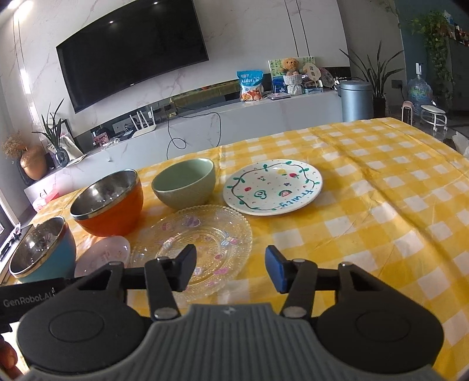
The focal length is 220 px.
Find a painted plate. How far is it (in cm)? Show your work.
Pixel: (272, 186)
Edge pixels: (222, 193), (322, 182)
Span in pixels = √((322 − 222)² + (193 − 182)²) = 101 px
Real span ≈ 13.7 cm
Distance = focal length × real span ÷ span in pixels = 220 × 13.7 ÷ 101 = 29.8 cm
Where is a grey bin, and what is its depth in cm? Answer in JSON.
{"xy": [356, 99], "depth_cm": 112.2}
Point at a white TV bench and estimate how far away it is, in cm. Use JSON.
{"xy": [234, 114], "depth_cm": 135.6}
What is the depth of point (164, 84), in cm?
141.6
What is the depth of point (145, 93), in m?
1.44
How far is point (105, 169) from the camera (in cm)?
147.0
